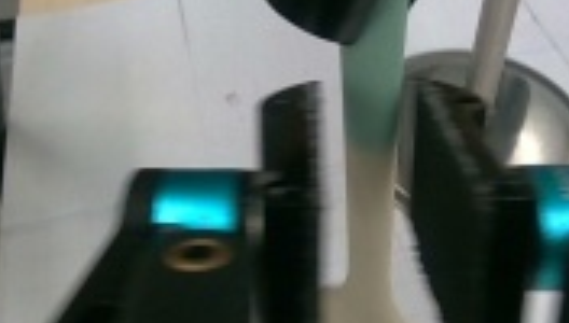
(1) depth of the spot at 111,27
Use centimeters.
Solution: Estimated at 50.9 cm.
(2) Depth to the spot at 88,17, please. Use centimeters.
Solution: Estimated at 51.7 cm.
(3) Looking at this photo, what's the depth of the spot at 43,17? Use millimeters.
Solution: The depth is 519 mm.
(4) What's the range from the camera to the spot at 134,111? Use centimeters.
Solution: The depth is 45.6 cm.
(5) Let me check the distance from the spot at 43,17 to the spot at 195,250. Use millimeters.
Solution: Looks like 495 mm.
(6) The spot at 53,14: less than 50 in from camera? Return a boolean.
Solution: True
